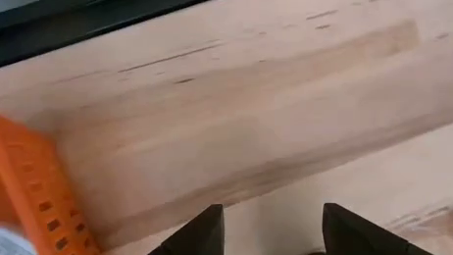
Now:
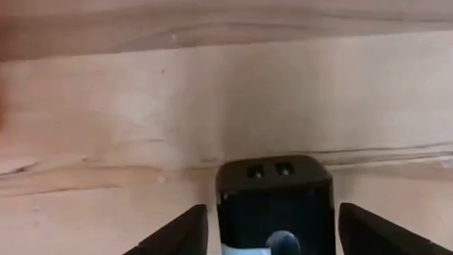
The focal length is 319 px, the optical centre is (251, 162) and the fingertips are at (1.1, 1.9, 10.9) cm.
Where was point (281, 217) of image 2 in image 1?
out of view
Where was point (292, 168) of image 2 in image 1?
out of view
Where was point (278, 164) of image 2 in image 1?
out of view
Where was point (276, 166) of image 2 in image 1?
out of view
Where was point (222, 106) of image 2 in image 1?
[259, 234]
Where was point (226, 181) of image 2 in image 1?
out of view
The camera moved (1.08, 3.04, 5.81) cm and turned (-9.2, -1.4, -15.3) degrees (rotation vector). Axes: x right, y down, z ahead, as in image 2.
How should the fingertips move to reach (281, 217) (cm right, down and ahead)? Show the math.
Match in image 1: out of view, so can't triangulate
Depth ~ 8.5 cm
Right of the camera = (x - centre x) * depth / focal length = (281 - 251) * 8.5 / 319 = 0.8 cm
Down from the camera = (y - centre y) * depth / focal length = (217 - 162) * 8.5 / 319 = 1.5 cm
From the fingertips = (right, down, depth) - fingertips = (0.8, 1.5, 8.5) - (1.1, 1.9, 10.9) = (-0.3, -0.4, -2.4) cm
Between the fingers? maybe
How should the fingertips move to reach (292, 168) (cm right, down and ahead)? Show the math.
Match in image 1: out of view, so can't triangulate
Depth ~ 9.7 cm
Right of the camera = (x - centre x) * depth / focal length = (292 - 251) * 9.7 / 319 = 1.2 cm
Down from the camera = (y - centre y) * depth / focal length = (168 - 162) * 9.7 / 319 = 0.2 cm
From the fingertips = (right, down, depth) - fingertips = (1.2, 0.2, 9.7) - (1.1, 1.9, 10.9) = (0.1, -1.7, -1.2) cm
Between the fingers? no
